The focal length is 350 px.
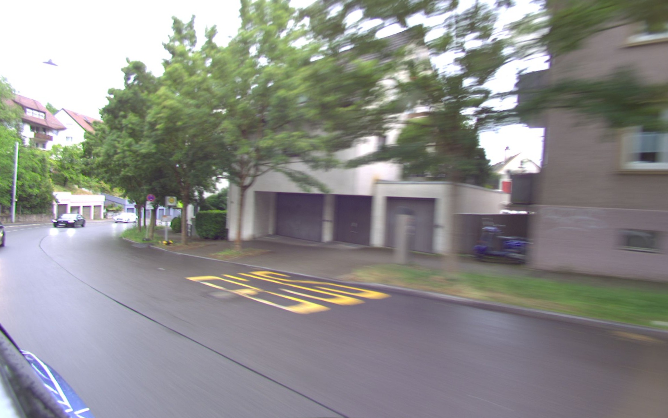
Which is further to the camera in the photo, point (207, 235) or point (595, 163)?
point (207, 235)

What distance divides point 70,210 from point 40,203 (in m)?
14.1

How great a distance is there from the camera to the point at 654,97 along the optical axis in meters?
6.00

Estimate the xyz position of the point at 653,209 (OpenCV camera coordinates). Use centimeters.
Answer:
(757, 4, 810)

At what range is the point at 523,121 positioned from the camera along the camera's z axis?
683 cm

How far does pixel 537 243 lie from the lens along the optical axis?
374 inches

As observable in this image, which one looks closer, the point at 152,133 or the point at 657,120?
the point at 657,120

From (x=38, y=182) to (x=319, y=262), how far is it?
142 ft

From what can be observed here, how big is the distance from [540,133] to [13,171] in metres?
48.7

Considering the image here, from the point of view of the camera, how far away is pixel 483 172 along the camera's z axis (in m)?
15.7

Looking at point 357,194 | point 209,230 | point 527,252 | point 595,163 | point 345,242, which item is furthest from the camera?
point 209,230

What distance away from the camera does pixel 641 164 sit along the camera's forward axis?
835 centimetres

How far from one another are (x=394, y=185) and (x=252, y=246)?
7.80 metres

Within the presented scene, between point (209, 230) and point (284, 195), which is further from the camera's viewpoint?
point (209, 230)

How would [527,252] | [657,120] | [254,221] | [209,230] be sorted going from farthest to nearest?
1. [209,230]
2. [254,221]
3. [527,252]
4. [657,120]

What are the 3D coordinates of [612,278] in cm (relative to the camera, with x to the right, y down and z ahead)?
(689, 166, 842)

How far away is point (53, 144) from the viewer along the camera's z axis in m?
62.9

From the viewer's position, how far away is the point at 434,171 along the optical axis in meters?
10.8

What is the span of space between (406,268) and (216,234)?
51.1 feet

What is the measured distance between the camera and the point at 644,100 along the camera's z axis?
5.98 metres

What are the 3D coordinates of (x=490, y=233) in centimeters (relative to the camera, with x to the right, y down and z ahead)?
(512, 80, 1102)

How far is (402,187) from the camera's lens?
14.2m

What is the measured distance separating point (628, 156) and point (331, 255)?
9443 mm
